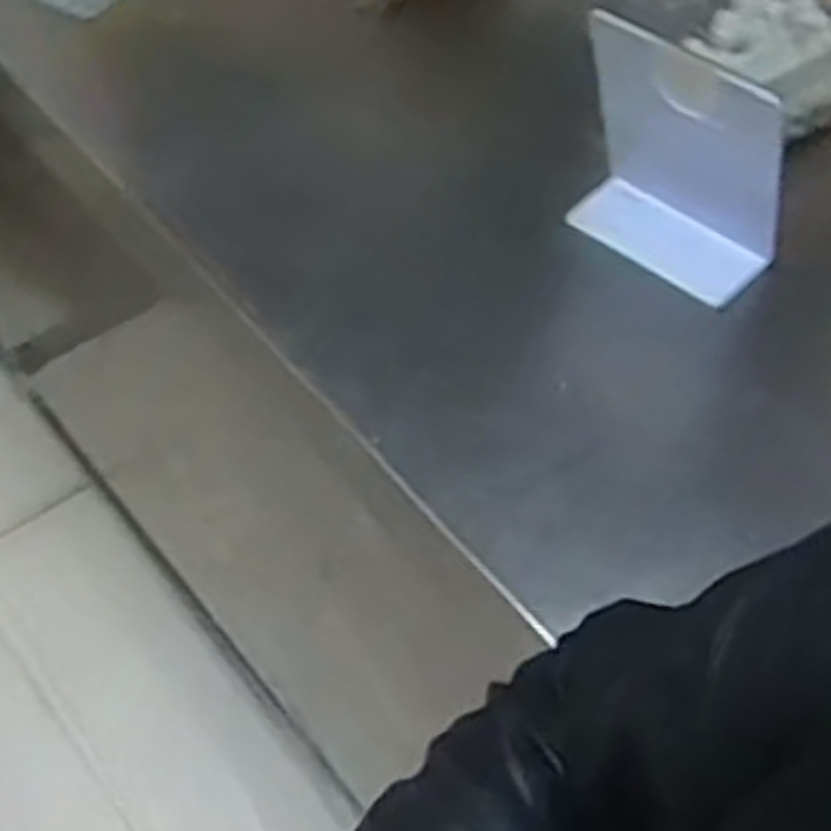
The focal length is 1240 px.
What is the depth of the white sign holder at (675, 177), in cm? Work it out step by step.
Edge pixels: (595, 10), (722, 306)
Actual size: about 18.1 cm
Size in the image = sqrt((722 - 595)^2 + (306 - 10)^2) = 322 px
Depth = focal length * actual size / size in the image = 1240 * 18.1 / 322 = 69.7 cm
